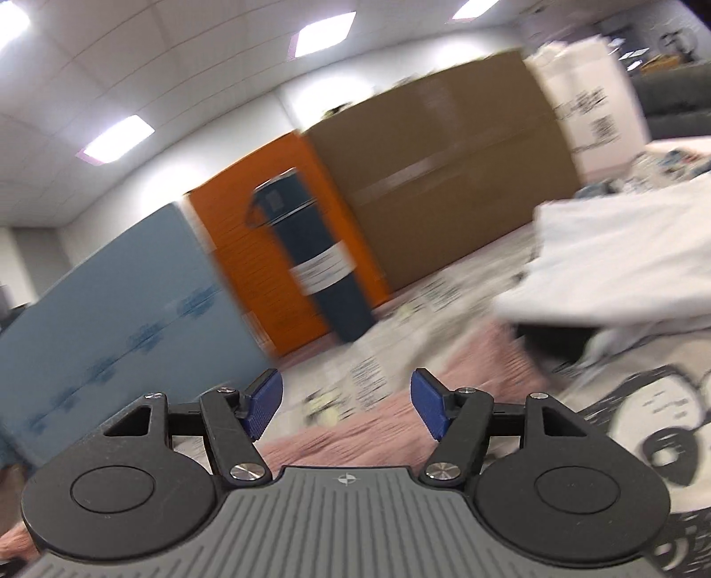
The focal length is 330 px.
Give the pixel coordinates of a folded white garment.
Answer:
(622, 258)

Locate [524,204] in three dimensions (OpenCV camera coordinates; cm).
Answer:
(29.8, -15.4, 48.0)

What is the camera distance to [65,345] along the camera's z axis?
34.1 cm

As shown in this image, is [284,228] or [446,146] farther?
[446,146]

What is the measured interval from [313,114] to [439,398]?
4169mm

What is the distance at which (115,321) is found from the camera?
373 mm

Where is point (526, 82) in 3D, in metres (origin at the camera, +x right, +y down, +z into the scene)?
(0.310, -0.370, 0.418)

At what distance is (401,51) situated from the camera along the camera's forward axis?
11.646 feet

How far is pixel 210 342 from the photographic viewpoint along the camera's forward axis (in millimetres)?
428

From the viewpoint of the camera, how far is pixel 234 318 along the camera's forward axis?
0.44 meters

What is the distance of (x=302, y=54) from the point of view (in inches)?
115.56

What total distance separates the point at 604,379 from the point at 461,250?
1.209ft

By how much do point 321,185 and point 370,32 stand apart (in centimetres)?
387.1

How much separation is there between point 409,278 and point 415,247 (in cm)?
4.8

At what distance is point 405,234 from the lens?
0.49 meters

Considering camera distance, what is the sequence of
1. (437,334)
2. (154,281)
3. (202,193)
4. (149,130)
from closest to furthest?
1. (437,334)
2. (154,281)
3. (202,193)
4. (149,130)

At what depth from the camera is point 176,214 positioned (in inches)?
15.71

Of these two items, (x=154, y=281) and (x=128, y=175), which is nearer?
(x=154, y=281)
